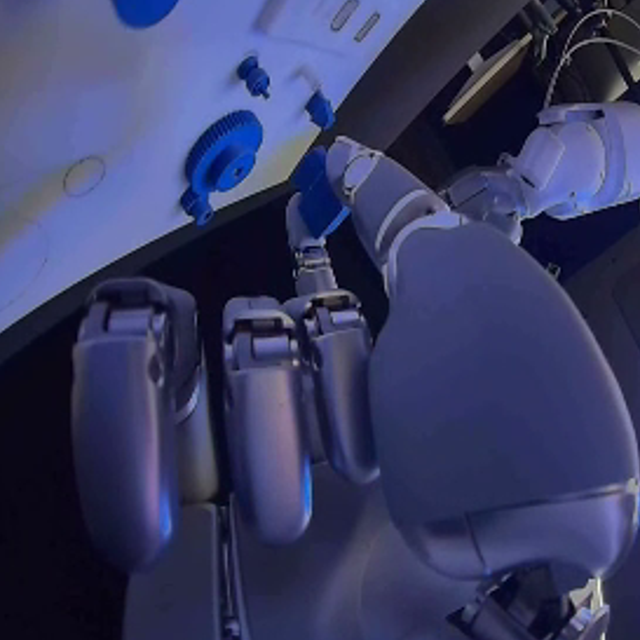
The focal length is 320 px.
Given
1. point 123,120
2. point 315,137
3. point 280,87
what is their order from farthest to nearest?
point 315,137 > point 280,87 > point 123,120

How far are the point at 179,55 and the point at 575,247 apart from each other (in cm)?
312.8

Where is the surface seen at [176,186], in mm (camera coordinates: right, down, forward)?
(-105, -72, 209)

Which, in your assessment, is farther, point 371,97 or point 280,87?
point 371,97

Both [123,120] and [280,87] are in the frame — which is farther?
[280,87]

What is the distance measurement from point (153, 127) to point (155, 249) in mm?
136

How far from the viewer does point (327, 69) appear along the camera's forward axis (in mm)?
220

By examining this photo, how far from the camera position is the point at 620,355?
1.35 meters

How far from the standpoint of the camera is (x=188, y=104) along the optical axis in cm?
15.1

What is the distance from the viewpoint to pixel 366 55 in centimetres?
24.0

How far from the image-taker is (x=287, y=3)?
0.13m

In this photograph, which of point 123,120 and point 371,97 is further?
point 371,97

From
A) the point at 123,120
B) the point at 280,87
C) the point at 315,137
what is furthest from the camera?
the point at 315,137

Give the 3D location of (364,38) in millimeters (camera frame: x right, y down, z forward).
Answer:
(27, -172, 200)

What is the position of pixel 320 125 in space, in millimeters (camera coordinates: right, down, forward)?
(-4, -134, 252)

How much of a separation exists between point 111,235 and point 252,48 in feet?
0.43

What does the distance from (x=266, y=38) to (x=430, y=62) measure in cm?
34.1

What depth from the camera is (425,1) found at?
21.2cm

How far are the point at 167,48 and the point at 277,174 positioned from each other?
9.31 inches

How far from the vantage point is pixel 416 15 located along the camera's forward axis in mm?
229

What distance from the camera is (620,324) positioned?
146.8cm

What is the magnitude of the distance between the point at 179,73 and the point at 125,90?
0.095ft

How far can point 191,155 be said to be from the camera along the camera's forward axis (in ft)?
0.62
